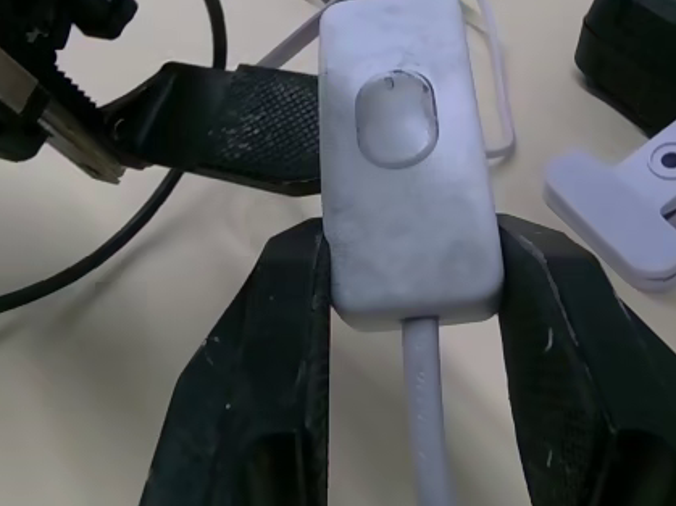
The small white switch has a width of 12 mm.
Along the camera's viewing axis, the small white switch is 94 mm out.
